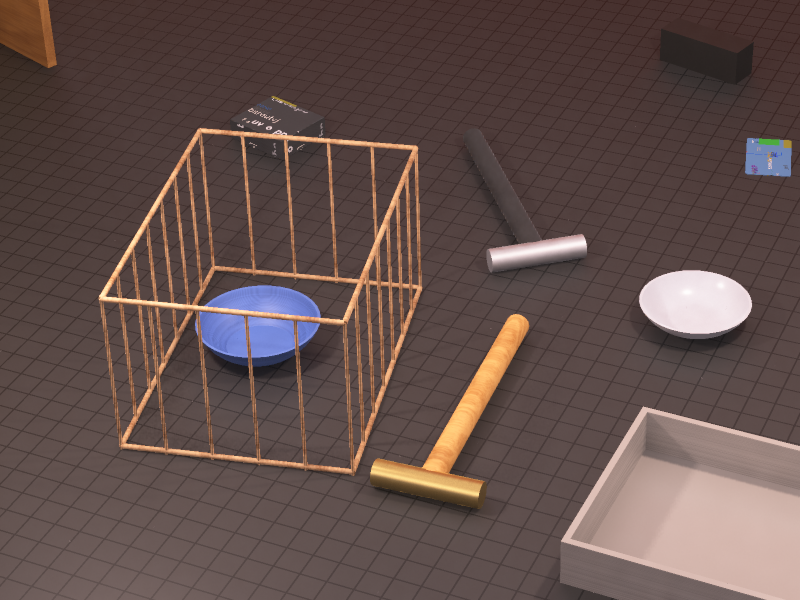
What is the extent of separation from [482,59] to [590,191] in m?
0.36

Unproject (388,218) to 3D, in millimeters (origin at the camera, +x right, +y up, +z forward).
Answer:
(-12, 82, 2033)

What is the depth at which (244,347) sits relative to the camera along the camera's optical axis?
2.17 metres

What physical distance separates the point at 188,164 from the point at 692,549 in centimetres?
68.3

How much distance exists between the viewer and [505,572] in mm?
1867

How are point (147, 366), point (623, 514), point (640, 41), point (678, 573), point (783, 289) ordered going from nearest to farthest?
point (678, 573) → point (623, 514) → point (147, 366) → point (783, 289) → point (640, 41)

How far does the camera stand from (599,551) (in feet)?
5.95

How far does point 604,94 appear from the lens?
2608 mm

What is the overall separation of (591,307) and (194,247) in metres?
0.47

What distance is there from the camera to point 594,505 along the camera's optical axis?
1.88m

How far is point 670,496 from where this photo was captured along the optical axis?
6.379ft

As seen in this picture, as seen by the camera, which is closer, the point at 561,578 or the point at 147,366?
the point at 561,578

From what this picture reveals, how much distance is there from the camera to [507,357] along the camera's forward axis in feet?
6.92

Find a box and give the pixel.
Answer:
[278, 122]

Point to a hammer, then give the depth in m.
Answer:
(456,433), 2.000 m

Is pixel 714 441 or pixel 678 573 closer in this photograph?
pixel 678 573

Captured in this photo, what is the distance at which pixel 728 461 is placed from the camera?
196.6 cm

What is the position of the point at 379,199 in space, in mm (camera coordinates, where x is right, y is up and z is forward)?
(-24, 119, 2413)

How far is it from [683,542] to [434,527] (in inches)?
9.20
